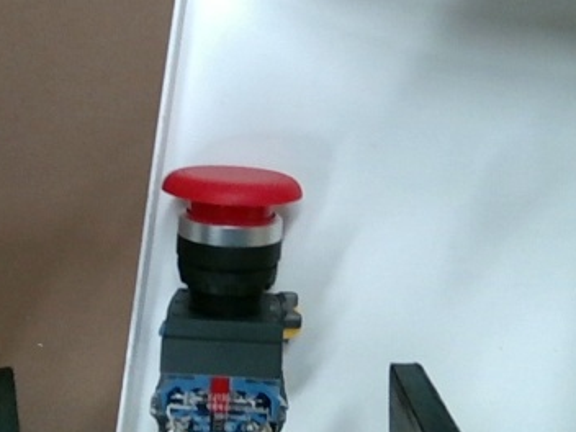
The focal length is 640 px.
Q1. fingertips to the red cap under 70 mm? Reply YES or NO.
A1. YES

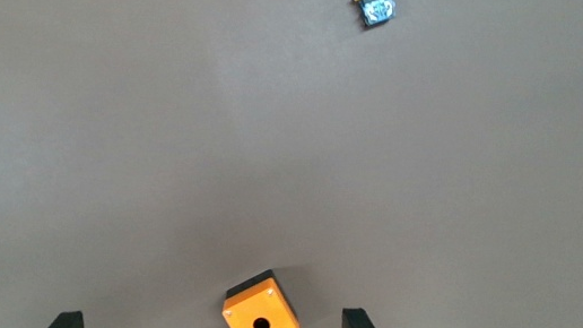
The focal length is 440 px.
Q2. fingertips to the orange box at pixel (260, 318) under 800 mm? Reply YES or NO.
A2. YES

